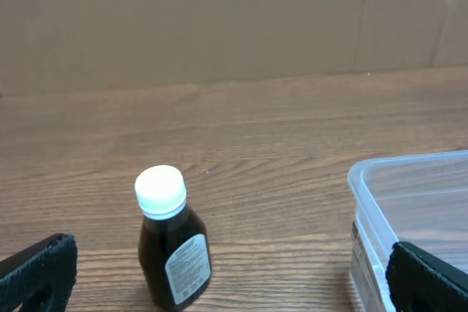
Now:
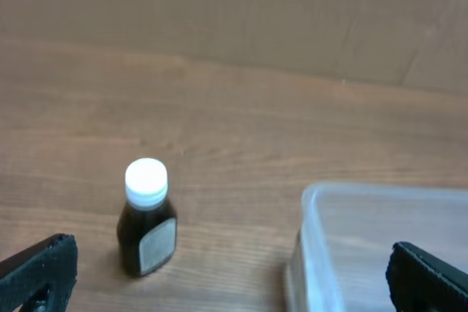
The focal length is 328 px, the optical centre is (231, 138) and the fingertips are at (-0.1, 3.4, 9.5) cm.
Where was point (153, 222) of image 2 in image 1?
[177, 238]
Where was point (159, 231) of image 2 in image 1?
[187, 251]
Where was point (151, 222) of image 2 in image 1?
[174, 238]
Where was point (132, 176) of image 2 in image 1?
[142, 186]
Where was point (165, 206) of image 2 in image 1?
[187, 217]
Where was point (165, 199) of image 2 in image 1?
[185, 209]
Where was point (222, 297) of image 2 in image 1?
out of view
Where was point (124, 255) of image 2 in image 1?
[151, 284]
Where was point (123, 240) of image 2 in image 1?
[146, 264]
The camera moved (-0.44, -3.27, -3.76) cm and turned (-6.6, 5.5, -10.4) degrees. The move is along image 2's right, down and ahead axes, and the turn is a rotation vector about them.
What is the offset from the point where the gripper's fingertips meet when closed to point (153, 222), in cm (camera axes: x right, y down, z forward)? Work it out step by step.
Same point in image 1: (177, 238)
Lens distortion: small
With the camera's turn undone = (177, 238) rotated by (6.6, -5.5, 10.4) degrees = (132, 186)
Disparity in y = 186 - 222 = -36 px
Pixels from centre = 186 - 138 = 48 px
Depth = (focal length * move down - pixels from centre * move ahead) / disparity = (328 * (-3.27) - 48 * (-3.76)) / (-36) = (-1072.56 - (-180.48)) / (-36) = -892.08 / (-36) = 24.8 cm
Right of the camera = (x - centre x) * depth / focal length = (153 - 231) * 24.8 / 328 = -5.9 cm
Down from the camera = (y - centre y) * depth / focal length = (222 - 138) * 24.8 / 328 = 6.4 cm
Offset = (right, down, depth) - fingertips = (-5.9, 6.4, 24.8) - (-0.1, 3.4, 9.5) = (-5.8, 3.0, 15.3) cm
Would closing now pinch that exact spot? no
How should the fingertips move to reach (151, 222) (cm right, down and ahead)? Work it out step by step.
Same point in image 1: (174, 238)
Lens distortion: small
With the camera's turn undone = (174, 238) rotated by (6.6, -5.5, 10.4) degrees = (129, 185)
Disparity in y = 185 - 222 = -37 px
Pixels from centre = 185 - 138 = 47 px
Depth = (focal length * move down - pixels from centre * move ahead) / disparity = (328 * (-3.27) - 47 * (-3.76)) / (-37) = (-1072.56 - (-176.72)) / (-37) = -895.84 / (-37) = 24.2 cm
Right of the camera = (x - centre x) * depth / focal length = (151 - 231) * 24.2 / 328 = -5.9 cm
Down from the camera = (y - centre y) * depth / focal length = (222 - 138) * 24.2 / 328 = 6.2 cm
Offset = (right, down, depth) - fingertips = (-5.9, 6.2, 24.2) - (-0.1, 3.4, 9.5) = (-5.8, 2.8, 14.7) cm
Would closing now pinch that exact spot? no
